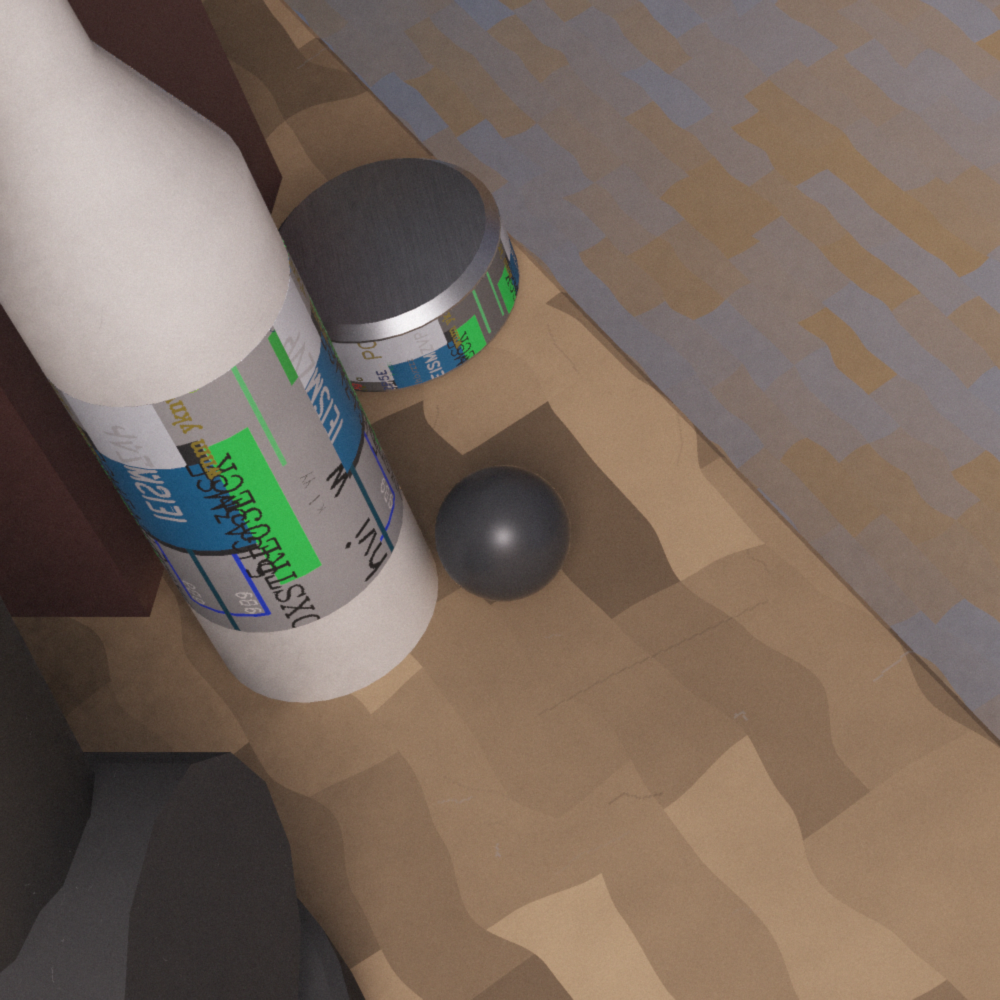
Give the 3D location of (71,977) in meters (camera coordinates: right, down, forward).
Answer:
(-0.098, 0.110, 0.567)

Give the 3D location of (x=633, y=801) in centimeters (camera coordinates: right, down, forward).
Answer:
(3.9, 8.9, 72.7)

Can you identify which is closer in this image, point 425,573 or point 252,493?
point 252,493

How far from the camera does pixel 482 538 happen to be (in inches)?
29.60

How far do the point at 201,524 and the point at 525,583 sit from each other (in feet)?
0.358

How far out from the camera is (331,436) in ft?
2.326

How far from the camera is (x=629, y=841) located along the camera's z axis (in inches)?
28.30

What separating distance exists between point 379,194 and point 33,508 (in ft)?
0.569

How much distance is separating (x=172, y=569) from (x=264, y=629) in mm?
33

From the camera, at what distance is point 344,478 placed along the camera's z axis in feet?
2.364

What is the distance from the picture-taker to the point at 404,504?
2.523 ft

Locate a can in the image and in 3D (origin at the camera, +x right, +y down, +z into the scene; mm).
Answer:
(404,269), at (-32, -78, 835)

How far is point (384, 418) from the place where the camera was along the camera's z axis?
0.844 meters

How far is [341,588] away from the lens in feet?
2.434

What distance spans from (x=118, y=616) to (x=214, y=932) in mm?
228

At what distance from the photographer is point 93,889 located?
0.572 meters

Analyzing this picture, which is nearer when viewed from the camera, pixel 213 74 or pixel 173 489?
pixel 173 489

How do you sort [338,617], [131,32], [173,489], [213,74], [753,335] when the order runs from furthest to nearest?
1. [753,335]
2. [213,74]
3. [131,32]
4. [338,617]
5. [173,489]
